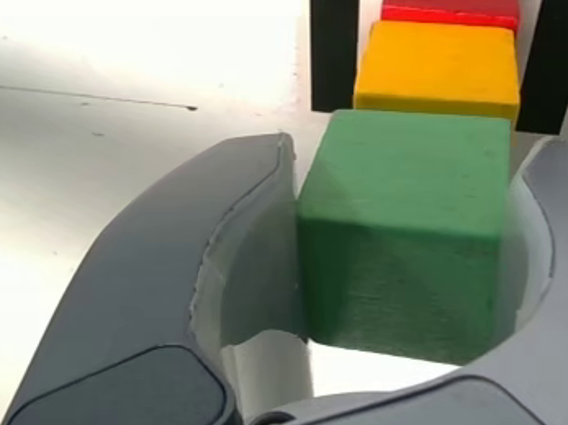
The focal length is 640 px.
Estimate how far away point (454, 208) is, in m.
0.113
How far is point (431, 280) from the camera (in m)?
0.114
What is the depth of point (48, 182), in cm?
32.6
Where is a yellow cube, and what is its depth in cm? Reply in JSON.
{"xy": [423, 67], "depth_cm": 16.4}
